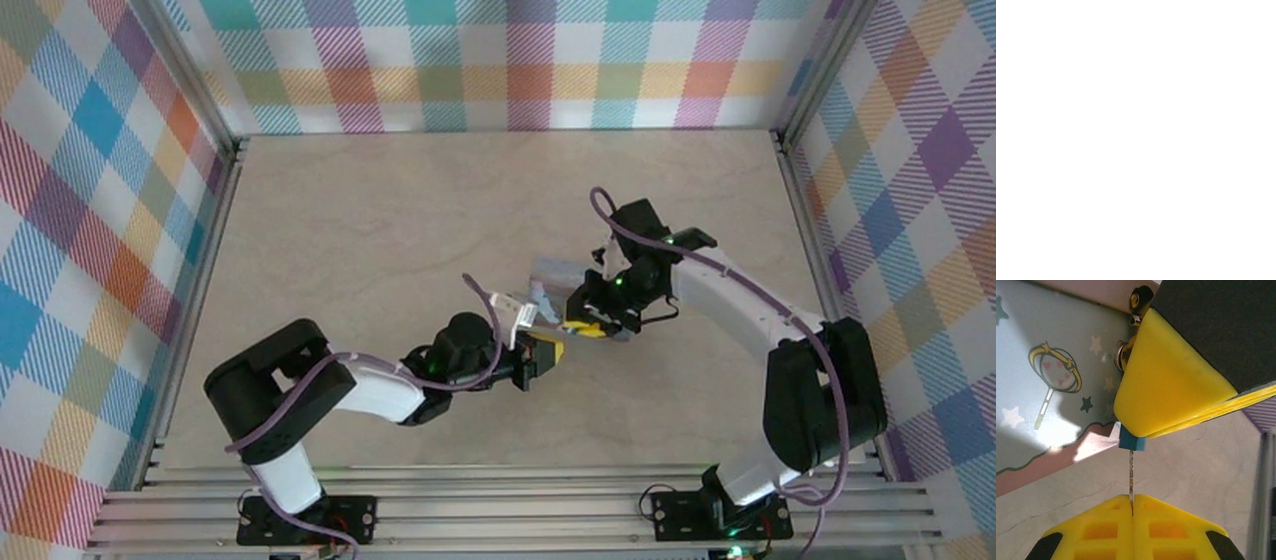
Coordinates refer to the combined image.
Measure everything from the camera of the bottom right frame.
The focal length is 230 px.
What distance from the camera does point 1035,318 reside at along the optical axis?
64 millimetres

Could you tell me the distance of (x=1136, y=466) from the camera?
0.229 m

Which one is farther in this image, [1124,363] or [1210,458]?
[1210,458]

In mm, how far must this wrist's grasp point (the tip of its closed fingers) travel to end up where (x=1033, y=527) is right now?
90

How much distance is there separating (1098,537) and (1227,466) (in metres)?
0.311

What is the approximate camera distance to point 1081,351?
0.079 m

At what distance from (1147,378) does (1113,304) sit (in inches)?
1.26

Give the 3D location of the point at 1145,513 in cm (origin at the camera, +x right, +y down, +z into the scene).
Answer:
(0.3, 3.0, 7.4)

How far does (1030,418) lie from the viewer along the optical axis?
0.233 ft

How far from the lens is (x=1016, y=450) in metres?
0.070

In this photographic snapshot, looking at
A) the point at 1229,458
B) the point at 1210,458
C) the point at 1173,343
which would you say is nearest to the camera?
the point at 1173,343

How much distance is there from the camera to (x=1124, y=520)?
0.070 metres

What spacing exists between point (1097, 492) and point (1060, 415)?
0.124 metres

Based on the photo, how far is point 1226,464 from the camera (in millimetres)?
344

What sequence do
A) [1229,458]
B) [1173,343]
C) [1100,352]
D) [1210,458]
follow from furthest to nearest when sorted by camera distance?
[1229,458] → [1210,458] → [1100,352] → [1173,343]

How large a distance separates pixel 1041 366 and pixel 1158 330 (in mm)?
37

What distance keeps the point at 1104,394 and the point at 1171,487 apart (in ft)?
0.587

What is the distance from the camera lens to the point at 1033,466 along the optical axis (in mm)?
76

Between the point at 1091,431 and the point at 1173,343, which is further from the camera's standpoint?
the point at 1091,431

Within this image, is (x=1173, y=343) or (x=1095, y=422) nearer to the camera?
(x=1173, y=343)

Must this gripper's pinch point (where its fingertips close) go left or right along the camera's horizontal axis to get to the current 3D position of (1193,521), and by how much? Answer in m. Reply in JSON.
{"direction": "right", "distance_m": 0.018}

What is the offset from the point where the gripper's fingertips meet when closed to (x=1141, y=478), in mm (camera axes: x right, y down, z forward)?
(6, 22, 133)

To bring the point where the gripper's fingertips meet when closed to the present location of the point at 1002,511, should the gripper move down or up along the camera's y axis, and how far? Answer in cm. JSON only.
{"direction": "down", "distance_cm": 2.2}

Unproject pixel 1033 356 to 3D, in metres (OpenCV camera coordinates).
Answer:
(-0.030, -0.019, 0.067)

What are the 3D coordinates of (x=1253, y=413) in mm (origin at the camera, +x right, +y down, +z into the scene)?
(295, -17, 579)

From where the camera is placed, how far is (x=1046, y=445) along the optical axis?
0.078 meters
